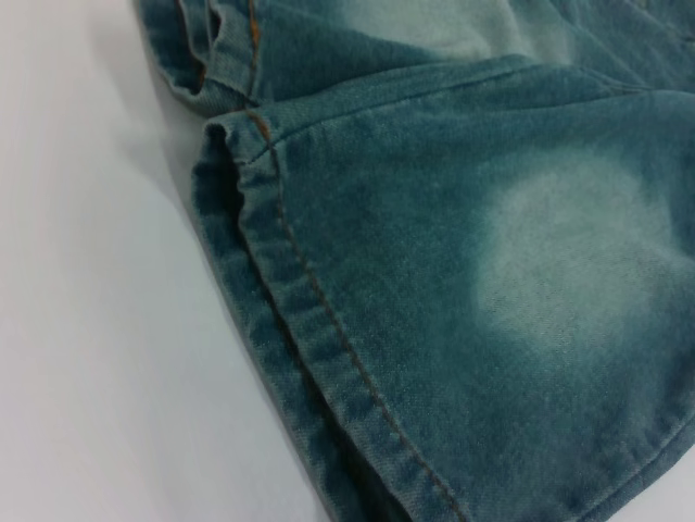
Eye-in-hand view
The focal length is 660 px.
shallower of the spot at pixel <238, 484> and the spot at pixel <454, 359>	spot at pixel <238, 484>
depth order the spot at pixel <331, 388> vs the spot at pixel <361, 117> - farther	spot at pixel <361, 117>
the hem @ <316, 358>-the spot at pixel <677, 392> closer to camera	hem @ <316, 358>
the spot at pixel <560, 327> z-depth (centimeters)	27.9
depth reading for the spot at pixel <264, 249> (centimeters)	21.5
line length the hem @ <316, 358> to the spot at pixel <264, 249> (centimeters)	3.9
